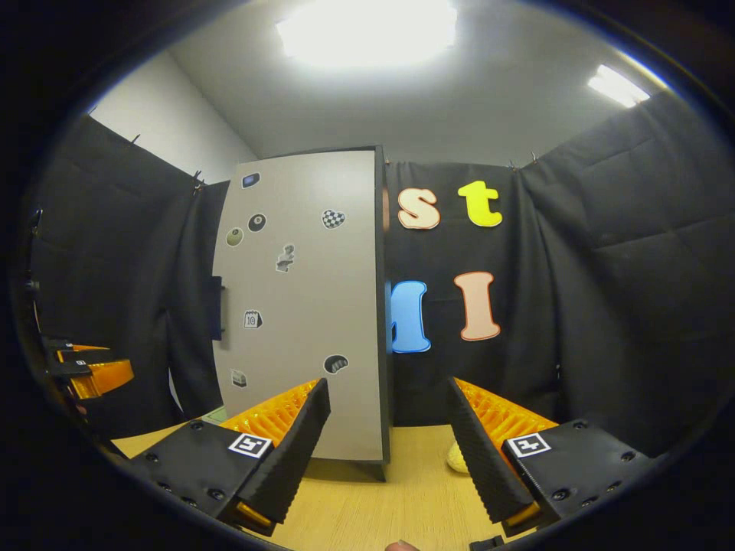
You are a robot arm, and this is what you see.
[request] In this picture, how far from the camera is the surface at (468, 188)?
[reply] About 105.9cm.
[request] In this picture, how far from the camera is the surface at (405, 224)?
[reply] About 101.1cm.
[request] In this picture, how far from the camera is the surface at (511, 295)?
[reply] About 85.7cm.
